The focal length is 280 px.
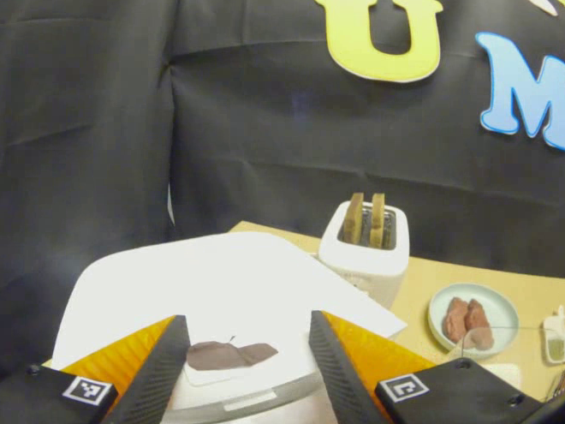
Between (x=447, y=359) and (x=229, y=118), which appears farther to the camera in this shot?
(x=229, y=118)

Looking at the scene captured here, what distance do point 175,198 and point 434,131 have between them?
2.860ft

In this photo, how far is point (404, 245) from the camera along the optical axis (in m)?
0.395

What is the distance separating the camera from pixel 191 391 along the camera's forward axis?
0.331 feet

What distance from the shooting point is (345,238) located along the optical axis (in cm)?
41.8

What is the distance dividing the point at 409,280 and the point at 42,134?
1013 millimetres

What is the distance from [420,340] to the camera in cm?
39.1

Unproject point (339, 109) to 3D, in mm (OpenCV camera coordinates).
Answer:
(151, -291, 639)

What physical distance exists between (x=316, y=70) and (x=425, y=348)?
73.7 cm

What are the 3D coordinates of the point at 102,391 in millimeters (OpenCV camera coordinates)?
(-54, 67, 54)

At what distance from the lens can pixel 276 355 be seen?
5.19 inches

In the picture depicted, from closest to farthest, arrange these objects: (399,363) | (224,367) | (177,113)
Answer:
(399,363) → (224,367) → (177,113)

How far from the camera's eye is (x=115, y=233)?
2.530 feet

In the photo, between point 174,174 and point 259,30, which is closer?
point 259,30

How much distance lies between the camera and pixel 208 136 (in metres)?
0.798

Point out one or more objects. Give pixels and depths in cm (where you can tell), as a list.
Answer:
- white rice cooker (218, 292)
- boxy white toaster (365, 253): 37.1 cm
- pale round plate (496, 307)

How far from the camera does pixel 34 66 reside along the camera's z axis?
0.381 metres

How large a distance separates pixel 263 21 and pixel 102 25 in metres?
0.487
